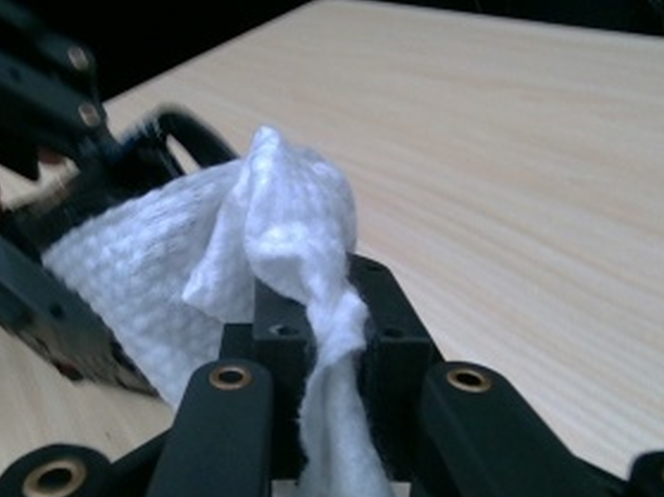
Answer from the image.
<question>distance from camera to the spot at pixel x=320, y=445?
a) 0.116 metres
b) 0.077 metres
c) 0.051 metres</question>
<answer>b) 0.077 metres</answer>
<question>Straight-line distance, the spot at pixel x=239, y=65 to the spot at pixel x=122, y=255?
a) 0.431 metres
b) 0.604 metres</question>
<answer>a) 0.431 metres</answer>
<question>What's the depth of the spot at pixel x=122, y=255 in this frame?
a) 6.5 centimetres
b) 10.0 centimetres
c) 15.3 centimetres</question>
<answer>b) 10.0 centimetres</answer>
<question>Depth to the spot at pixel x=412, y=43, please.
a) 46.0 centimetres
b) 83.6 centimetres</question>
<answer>a) 46.0 centimetres</answer>
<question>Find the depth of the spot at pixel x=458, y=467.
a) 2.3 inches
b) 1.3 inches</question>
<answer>a) 2.3 inches</answer>
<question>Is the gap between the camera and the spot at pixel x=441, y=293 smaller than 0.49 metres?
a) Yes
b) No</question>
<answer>a) Yes</answer>
